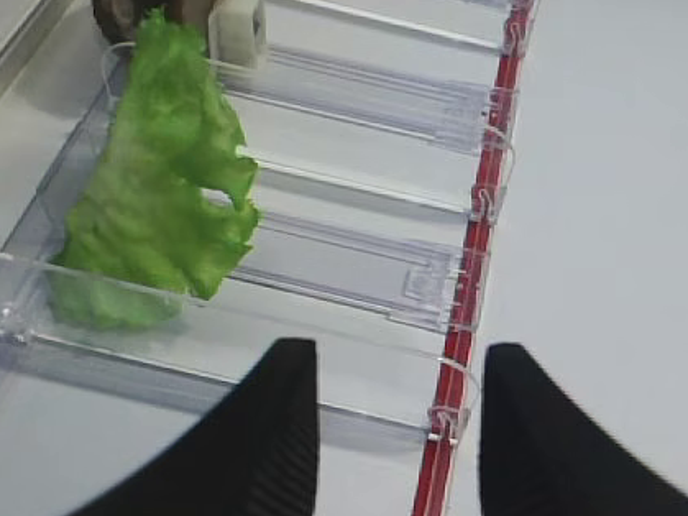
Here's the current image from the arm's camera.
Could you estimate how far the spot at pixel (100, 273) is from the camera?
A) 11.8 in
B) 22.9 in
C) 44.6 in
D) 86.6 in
A
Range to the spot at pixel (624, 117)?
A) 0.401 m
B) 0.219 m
A
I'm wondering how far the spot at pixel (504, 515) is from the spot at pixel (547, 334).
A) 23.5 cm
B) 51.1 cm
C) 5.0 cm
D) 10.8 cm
A
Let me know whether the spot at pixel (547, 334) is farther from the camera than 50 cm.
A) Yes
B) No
B
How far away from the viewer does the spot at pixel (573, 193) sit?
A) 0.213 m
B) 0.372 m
B
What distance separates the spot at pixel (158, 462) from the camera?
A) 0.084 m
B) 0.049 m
A
